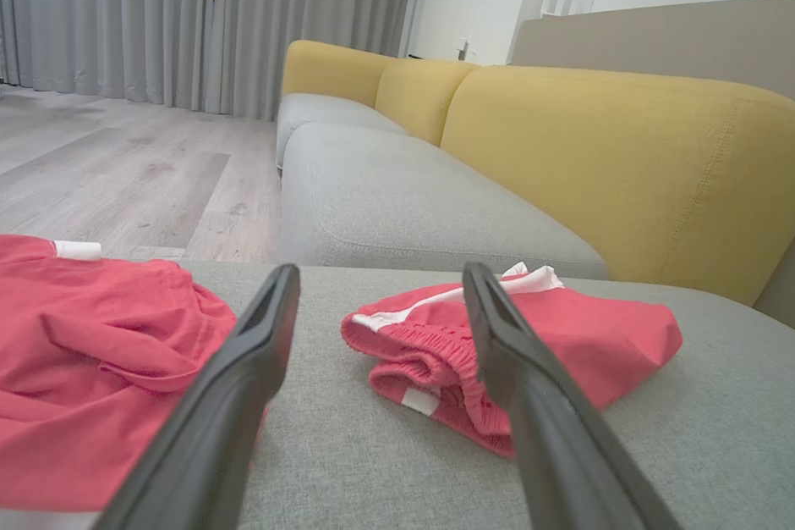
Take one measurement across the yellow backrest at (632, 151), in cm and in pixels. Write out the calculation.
Physical size ~ 41.7 cm
Edges: (610, 271), (647, 74)
Apparent size = sqrt((647 - 610)**2 + (271 - 74)**2) = 200 px
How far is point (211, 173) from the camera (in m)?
1.859
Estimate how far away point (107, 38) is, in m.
2.945
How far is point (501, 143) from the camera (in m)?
1.250
